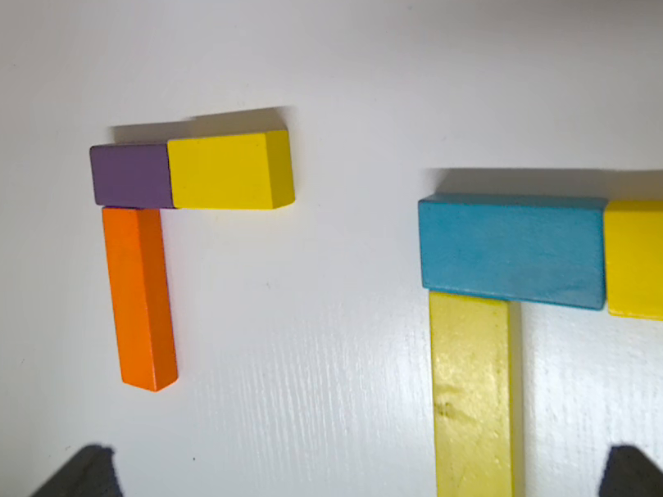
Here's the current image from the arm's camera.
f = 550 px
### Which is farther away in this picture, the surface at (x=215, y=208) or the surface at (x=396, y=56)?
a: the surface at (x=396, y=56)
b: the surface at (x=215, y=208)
b: the surface at (x=215, y=208)

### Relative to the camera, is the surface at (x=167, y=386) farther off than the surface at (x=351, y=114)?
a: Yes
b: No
a: Yes

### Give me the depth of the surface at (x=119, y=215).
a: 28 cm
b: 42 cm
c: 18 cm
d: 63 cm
a: 28 cm

